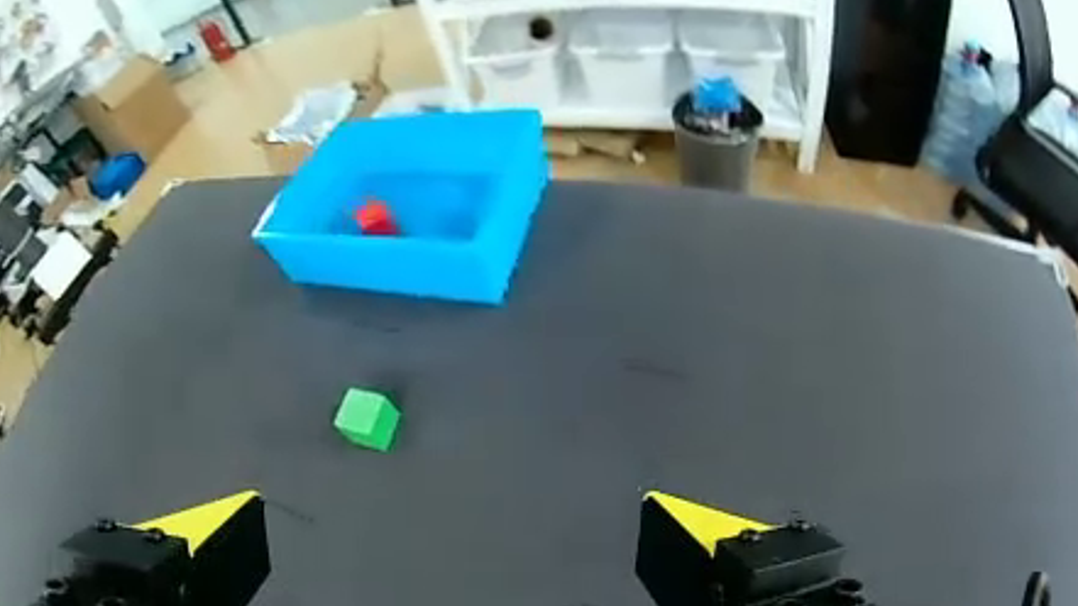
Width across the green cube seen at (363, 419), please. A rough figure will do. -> about 4 cm
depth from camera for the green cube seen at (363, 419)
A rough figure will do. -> about 33 cm
